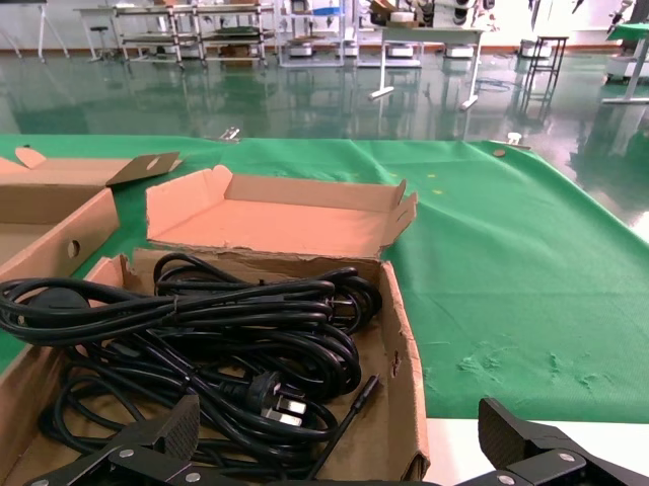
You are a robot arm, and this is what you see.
Depth estimate for the box wall at (403,378), please.
Answer: 0.26 meters
How far are point (583,29) and point (430,106) from each other?
Answer: 2.44 meters
Which has the larger depth value, point (583,29) or point (50,425)?
Answer: point (583,29)
how far behind point (539,133), depth-wise, is point (562,85)?
Answer: 1.02 meters
Which of point (360,462) or point (430,106) is the shorter distance from the camera?
Answer: point (360,462)
Range to point (188,220)?
Answer: 0.50 meters
